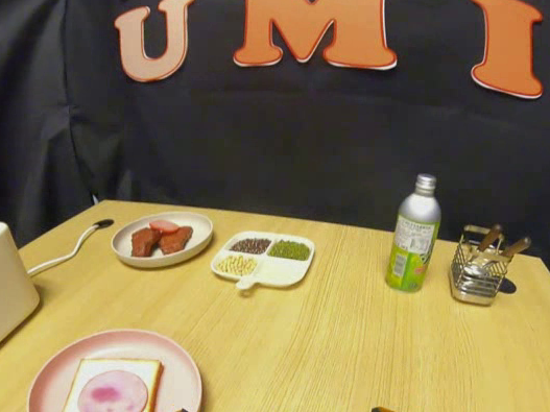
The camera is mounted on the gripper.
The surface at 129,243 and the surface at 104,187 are 61.2 cm apart.
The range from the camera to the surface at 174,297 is 48.1 cm.
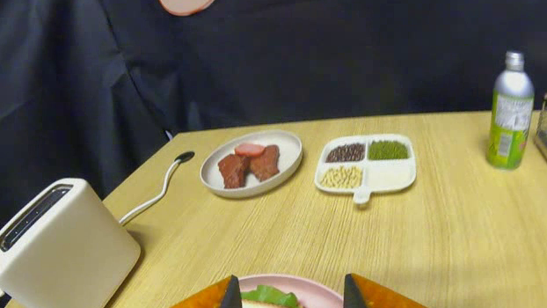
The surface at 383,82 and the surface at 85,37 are 107.3 cm apart.
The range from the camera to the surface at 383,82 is 62.3 cm.
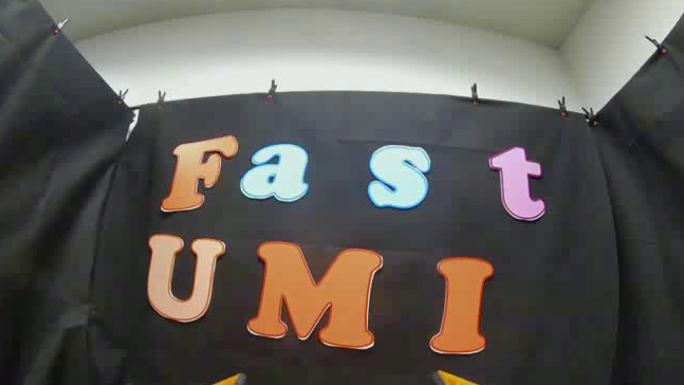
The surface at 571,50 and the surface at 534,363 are 340.1 cm apart.
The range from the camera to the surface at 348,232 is 101.8 cm.
